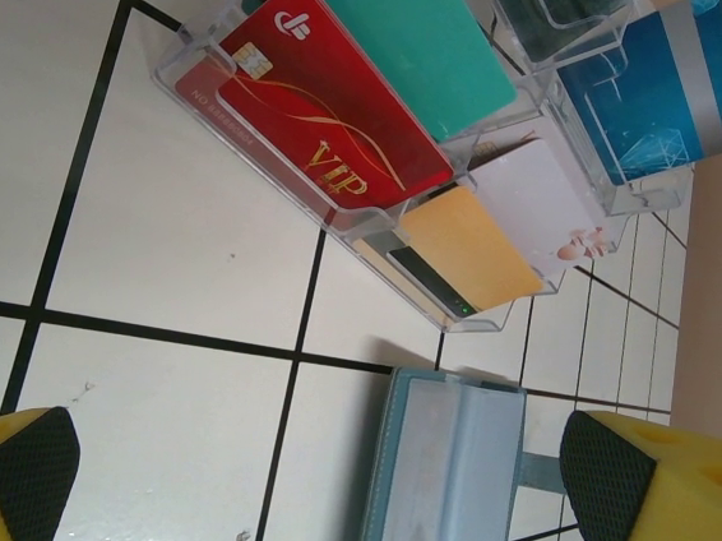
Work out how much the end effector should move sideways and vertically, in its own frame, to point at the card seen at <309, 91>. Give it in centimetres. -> left by 0.3 cm; up by 4.6 cm
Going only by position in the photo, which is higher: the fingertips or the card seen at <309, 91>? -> the card seen at <309, 91>
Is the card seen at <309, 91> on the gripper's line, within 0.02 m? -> nope
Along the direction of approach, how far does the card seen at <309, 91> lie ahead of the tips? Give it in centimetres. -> 9.8 cm
